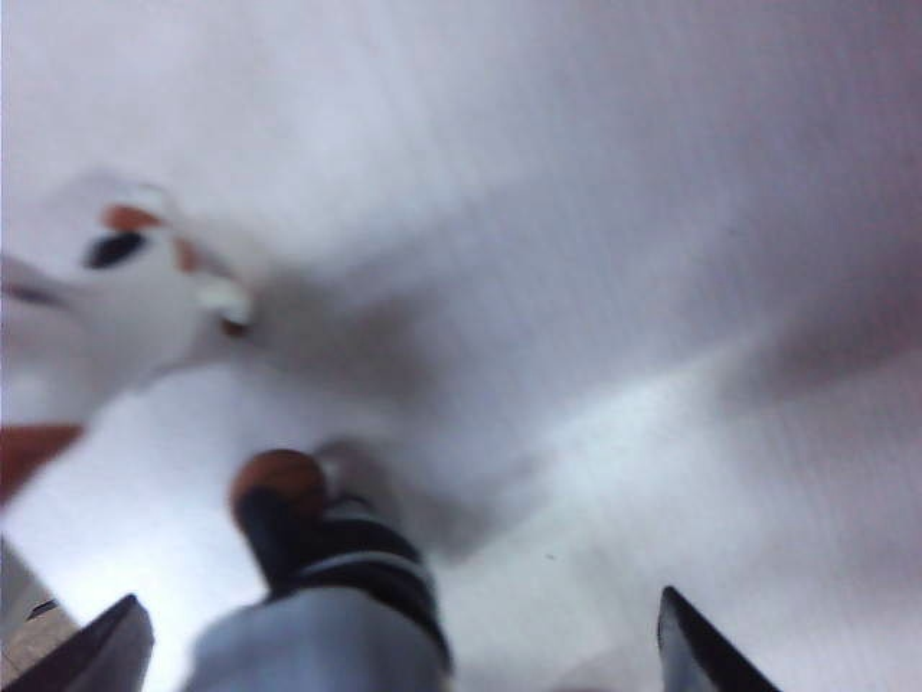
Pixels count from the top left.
For the doll at column 339, row 607, what's the left/right correction for the gripper? (in millimeters) Leave out the unit. Use signs: + is right.
-6
